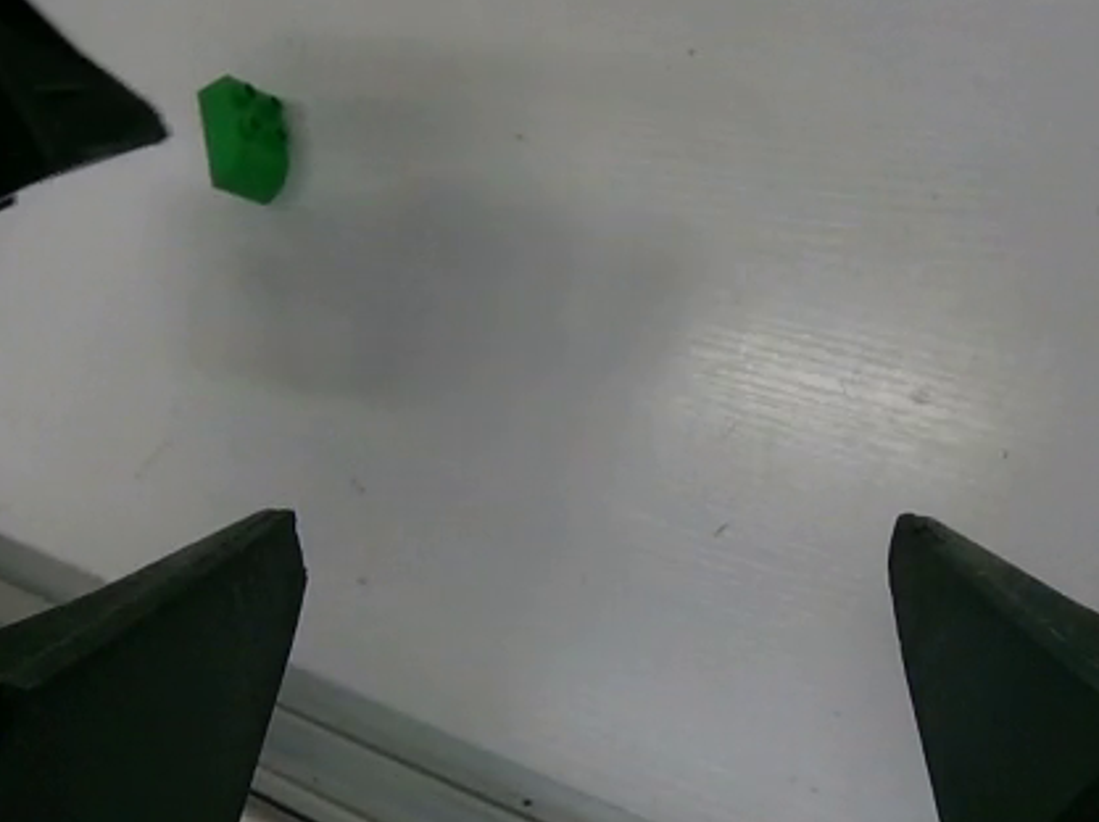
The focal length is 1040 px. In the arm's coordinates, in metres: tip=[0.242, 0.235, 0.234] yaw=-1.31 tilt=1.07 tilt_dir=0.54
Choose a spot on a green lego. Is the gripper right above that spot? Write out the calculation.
Green lego: at (243, 119)
Spot straight below the gripper: (919, 546)
Offset right in the image ≈ -0.273 m
Offset up in the image ≈ 0.183 m
Image right, in the arm's axes = (cos(yaw), sin(yaw)) = (cos(-1.31), sin(-1.31)) = (0.258, -0.966)
Image up, in the arm's axes = (-sin(yaw), cos(yaw)) = (0.966, 0.258)
Move = offset right × image right + offset up × image up = -0.273 × (0.258, -0.966) + 0.183 × (0.966, 0.258) = (0.106, 0.311) m
New position = tip + move = (0.242, 0.235) + (0.106, 0.311) = (0.348, 0.546) m
Length of the move = √(0.106² + 0.311²) = 0.329 m
Lined up (within 0.02 m)? 0.329 ≥ 0.02, so no
